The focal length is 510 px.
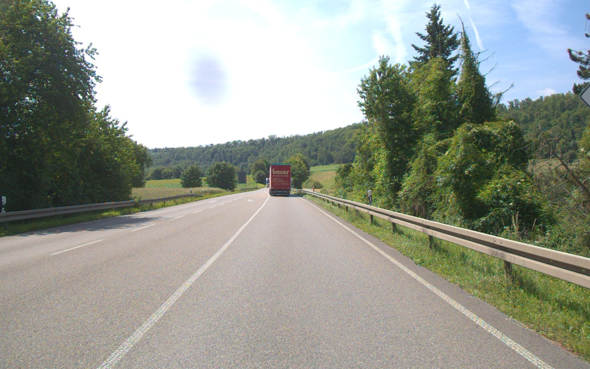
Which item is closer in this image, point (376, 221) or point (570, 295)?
point (570, 295)

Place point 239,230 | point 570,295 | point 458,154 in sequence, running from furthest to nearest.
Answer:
point 458,154 > point 239,230 > point 570,295

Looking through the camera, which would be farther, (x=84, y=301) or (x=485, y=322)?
(x=84, y=301)

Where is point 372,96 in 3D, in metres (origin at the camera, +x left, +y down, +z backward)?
(-4.74, -5.16, -31.35)

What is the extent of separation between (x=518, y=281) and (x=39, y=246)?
11.8 m

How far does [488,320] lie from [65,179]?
26.8 metres

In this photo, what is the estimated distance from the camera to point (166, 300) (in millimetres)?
6785

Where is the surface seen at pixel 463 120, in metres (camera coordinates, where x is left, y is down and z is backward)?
(-9.44, -3.42, -28.62)

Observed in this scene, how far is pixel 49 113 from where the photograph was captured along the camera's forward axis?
80.5 ft

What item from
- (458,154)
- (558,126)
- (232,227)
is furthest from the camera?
(558,126)

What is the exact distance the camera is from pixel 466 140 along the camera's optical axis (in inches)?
839

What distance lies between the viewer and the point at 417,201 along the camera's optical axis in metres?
26.4

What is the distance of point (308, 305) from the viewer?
661 centimetres

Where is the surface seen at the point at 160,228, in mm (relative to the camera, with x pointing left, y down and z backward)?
(4819, 1502, -18434)

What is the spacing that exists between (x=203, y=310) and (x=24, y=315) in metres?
2.08

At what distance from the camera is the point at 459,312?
6.27 m

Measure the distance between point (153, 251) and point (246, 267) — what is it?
3.13 metres

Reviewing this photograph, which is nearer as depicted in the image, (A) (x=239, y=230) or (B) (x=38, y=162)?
(A) (x=239, y=230)

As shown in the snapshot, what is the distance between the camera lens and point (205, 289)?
7.60 metres

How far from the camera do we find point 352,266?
982 centimetres

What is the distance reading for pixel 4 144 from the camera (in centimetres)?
2122

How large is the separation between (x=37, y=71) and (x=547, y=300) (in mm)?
23448

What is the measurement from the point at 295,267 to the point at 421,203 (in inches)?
697
